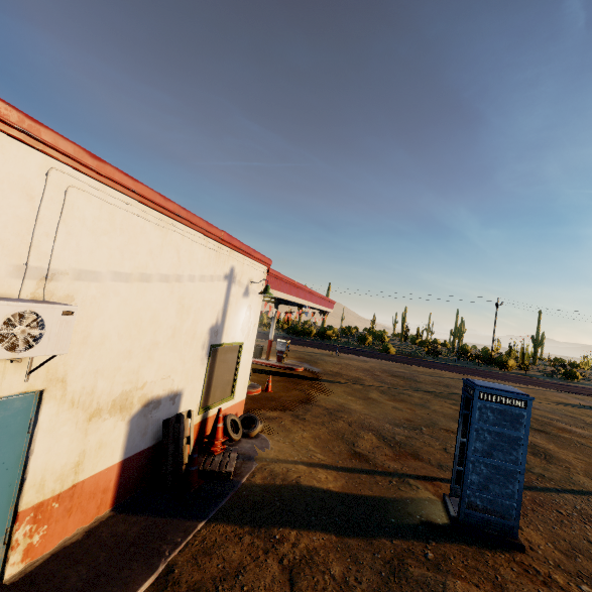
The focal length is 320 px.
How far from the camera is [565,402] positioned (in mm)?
20845

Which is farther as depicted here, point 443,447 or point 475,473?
point 443,447

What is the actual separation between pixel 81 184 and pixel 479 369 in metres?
38.6

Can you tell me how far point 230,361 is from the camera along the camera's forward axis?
339 inches

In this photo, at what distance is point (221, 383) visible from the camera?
8.31 meters

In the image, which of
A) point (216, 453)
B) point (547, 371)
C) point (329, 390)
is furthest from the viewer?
point (547, 371)

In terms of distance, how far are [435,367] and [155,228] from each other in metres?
29.5

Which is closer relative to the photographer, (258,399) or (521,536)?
(521,536)

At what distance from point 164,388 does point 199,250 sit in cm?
269

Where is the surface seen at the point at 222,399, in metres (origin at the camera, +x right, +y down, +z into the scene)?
(-1.89, 2.69, 8.44)

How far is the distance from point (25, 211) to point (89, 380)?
229 cm

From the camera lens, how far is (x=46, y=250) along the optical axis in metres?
3.70

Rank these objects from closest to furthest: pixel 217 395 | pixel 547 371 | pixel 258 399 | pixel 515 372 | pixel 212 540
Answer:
pixel 212 540 → pixel 217 395 → pixel 258 399 → pixel 515 372 → pixel 547 371

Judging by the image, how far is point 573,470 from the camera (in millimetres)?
9805

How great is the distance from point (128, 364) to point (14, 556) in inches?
94.5

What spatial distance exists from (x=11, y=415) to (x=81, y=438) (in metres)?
1.05

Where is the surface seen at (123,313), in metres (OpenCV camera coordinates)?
(-2.56, 0.26, 4.87)

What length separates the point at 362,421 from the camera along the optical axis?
39.3ft

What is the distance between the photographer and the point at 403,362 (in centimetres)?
2995

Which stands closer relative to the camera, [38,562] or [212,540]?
[38,562]

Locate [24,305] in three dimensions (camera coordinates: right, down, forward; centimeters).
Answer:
(-260, 9, 317)

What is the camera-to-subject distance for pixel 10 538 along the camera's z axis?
12.6ft

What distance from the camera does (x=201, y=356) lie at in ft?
23.3
